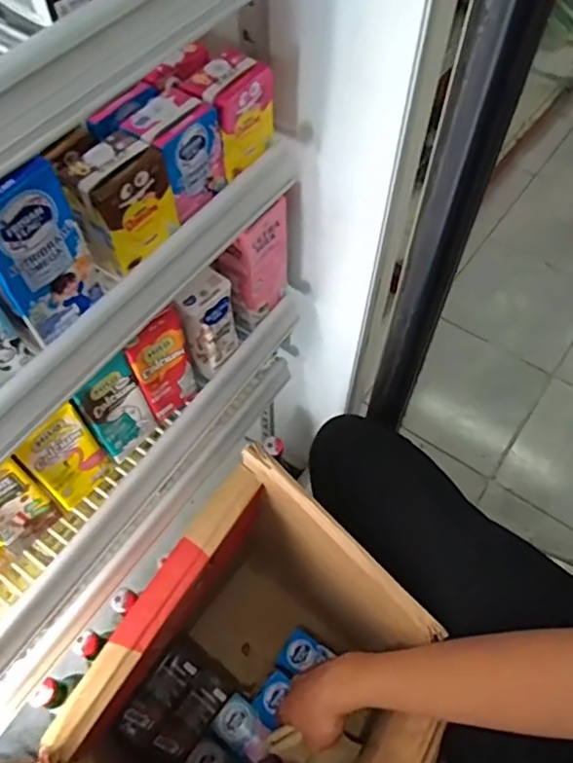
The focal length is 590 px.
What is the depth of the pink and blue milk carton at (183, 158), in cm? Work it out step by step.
Edges: (152, 98), (216, 194)
Real size ≈ 7.5 cm
Apparent size = √((216 - 152)² + (194 - 98)²) = 115 px
Distance = focal length × real size / apparent size = 590 × 7.5 / 115 = 38.5 cm
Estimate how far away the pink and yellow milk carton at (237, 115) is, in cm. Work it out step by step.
Edges: (214, 58), (263, 154)
Real size ≈ 7.4 cm
Apparent size = √((263 - 214)² + (154 - 58)²) = 108 px
Distance = focal length × real size / apparent size = 590 × 7.4 / 108 = 40.4 cm
